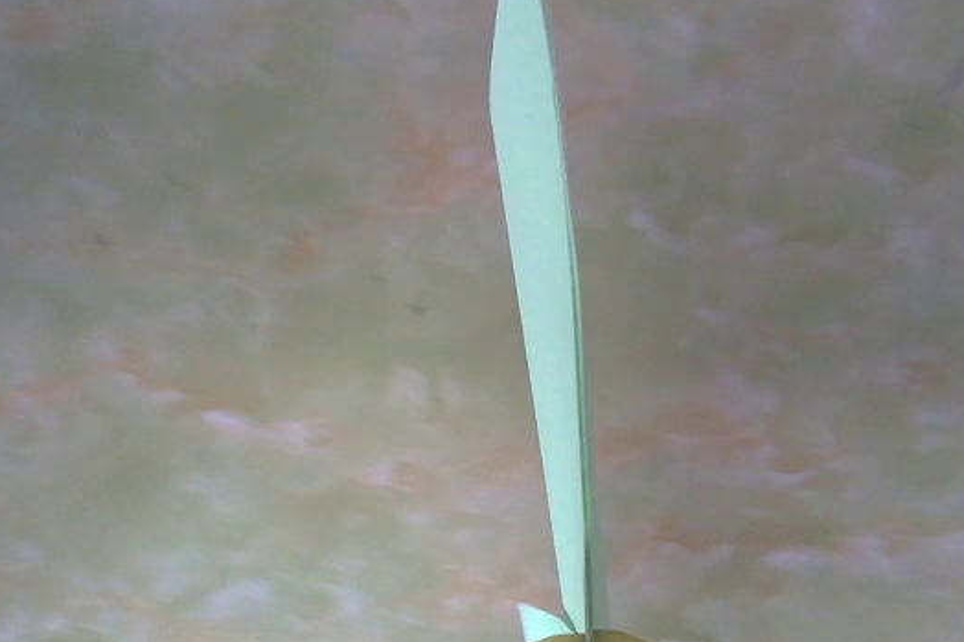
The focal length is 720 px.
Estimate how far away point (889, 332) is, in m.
0.21
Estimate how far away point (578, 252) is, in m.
0.22
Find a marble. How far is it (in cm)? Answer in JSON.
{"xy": [865, 164], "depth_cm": 21.8}
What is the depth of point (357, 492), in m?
0.22
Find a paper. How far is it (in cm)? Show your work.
Location: (525, 105)
Endpoints: (523, 328), (579, 321)
Span in pixels = sqrt((579 - 523)^2 + (328 - 321)^2) = 56 px
Real span ≈ 1.8 cm
Distance = focal length * real span / span in pixels = 720 * 1.8 / 56 = 23.1 cm
